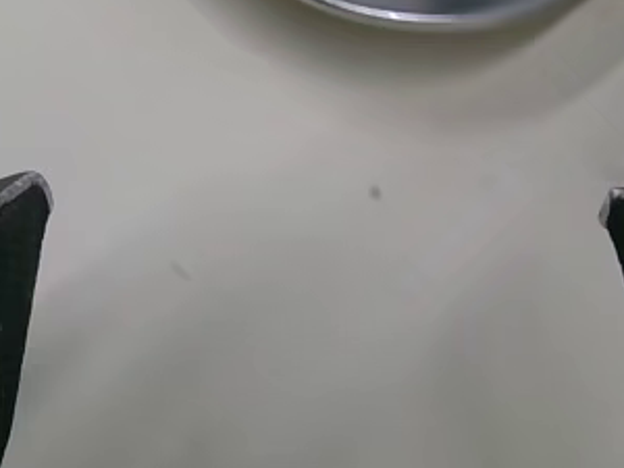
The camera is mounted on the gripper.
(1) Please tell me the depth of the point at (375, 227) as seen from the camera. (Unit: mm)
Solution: about 159 millimeters
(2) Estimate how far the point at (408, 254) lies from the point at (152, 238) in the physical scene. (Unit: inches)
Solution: about 1.9 inches
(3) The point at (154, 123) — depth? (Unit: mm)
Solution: about 167 millimeters
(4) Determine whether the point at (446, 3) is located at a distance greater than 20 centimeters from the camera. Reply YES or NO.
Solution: NO
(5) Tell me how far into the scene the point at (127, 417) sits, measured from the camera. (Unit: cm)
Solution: about 13.8 centimeters
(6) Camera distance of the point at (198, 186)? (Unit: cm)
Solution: about 16.1 centimeters
